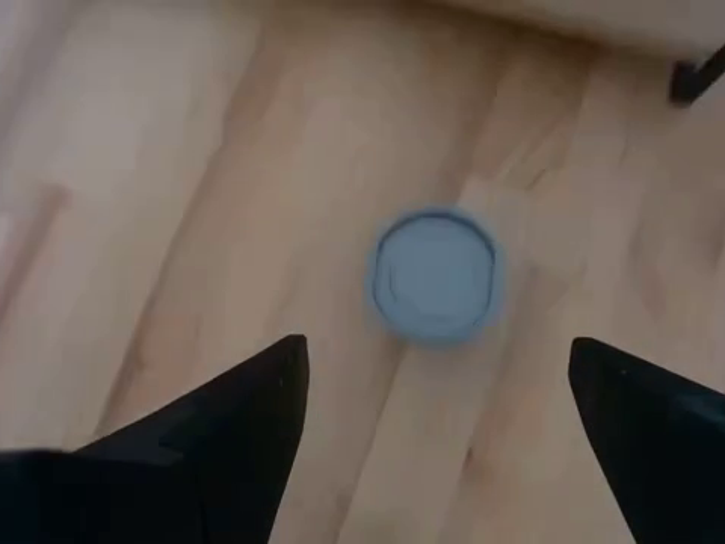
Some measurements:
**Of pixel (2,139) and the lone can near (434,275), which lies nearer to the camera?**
lone can near (434,275)

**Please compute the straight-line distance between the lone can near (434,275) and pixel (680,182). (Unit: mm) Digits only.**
145

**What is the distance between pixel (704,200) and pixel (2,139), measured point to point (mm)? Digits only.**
389

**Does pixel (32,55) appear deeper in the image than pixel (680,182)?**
yep

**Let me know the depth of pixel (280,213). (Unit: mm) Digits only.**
269

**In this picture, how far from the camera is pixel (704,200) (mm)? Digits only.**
243

